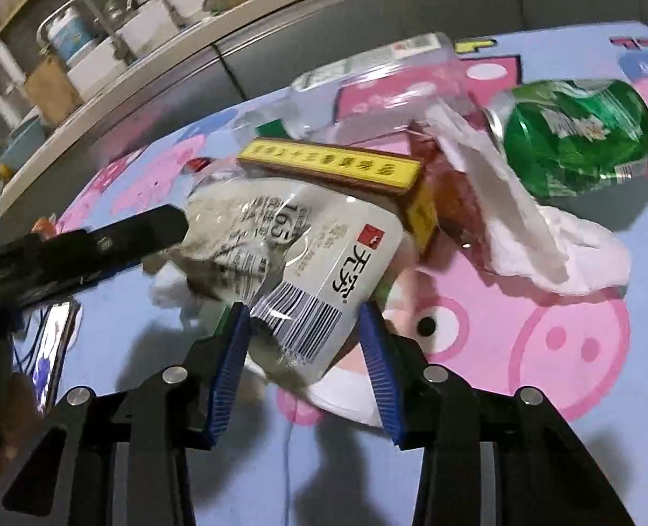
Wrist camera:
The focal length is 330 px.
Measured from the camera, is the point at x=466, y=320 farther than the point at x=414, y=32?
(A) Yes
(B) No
B

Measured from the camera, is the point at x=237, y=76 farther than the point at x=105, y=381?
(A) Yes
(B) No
A

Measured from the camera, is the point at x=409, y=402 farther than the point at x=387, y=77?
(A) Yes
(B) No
B

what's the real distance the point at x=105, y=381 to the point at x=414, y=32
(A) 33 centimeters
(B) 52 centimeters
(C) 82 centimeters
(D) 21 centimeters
C

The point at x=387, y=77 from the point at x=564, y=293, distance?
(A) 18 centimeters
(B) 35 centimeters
A

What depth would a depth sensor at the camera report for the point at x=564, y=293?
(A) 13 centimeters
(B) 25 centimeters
A

